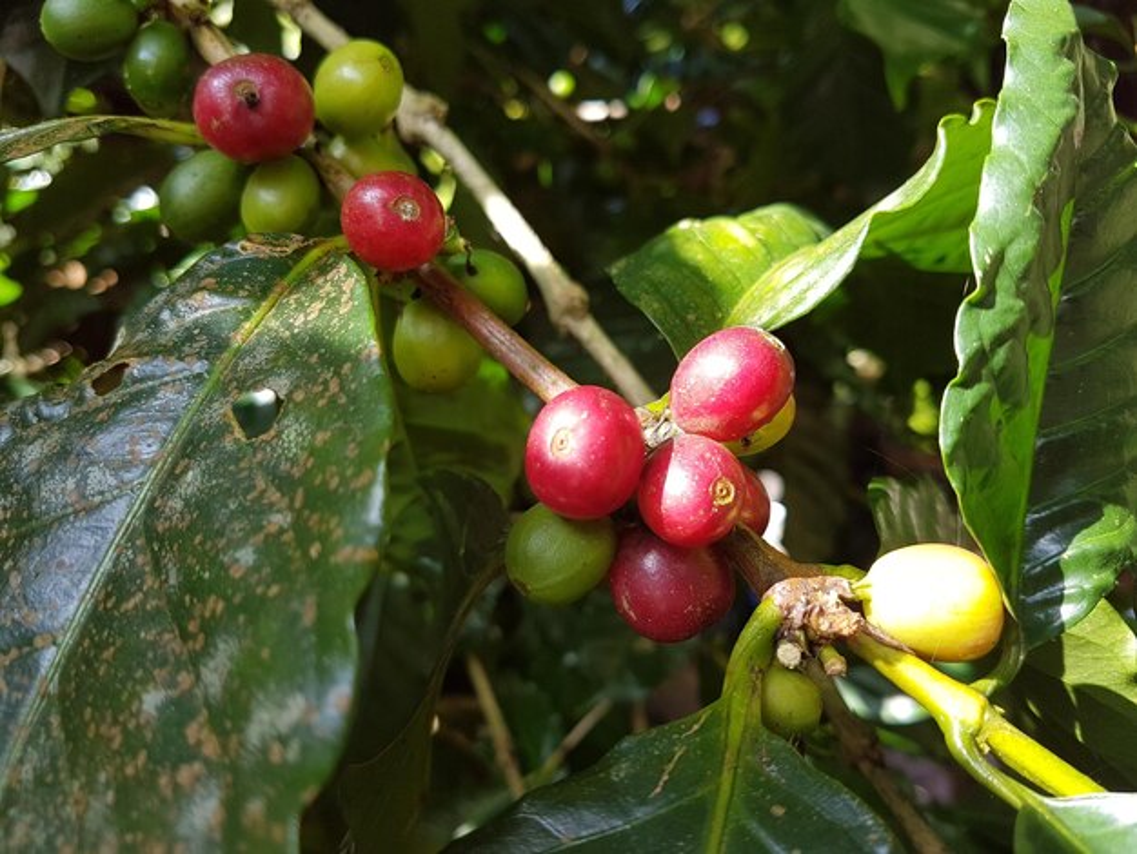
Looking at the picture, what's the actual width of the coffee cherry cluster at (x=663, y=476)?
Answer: Best guess: 0.035 meters.
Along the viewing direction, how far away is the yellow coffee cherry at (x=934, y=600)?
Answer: It's 0.187 meters away.
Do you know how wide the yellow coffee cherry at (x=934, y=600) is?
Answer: Probably around 0.013 meters.
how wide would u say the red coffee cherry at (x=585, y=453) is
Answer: About 0.013 meters.
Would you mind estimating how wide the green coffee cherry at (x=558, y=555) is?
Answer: Just about 0.013 meters.
